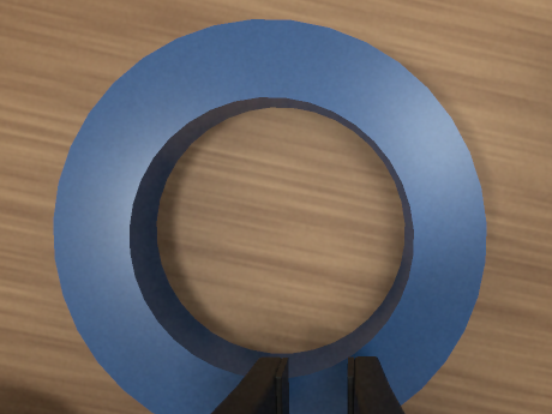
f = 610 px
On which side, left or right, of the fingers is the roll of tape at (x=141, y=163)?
Left.
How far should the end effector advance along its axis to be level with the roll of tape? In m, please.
The roll of tape: 0.010 m.
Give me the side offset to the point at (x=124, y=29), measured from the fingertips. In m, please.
0.058 m left, roughly.
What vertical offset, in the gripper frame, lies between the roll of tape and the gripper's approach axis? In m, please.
About 0.059 m up.
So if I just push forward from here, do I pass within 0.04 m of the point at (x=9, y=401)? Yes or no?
No
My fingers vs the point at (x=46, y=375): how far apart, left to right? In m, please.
Best guess: 0.087 m left.
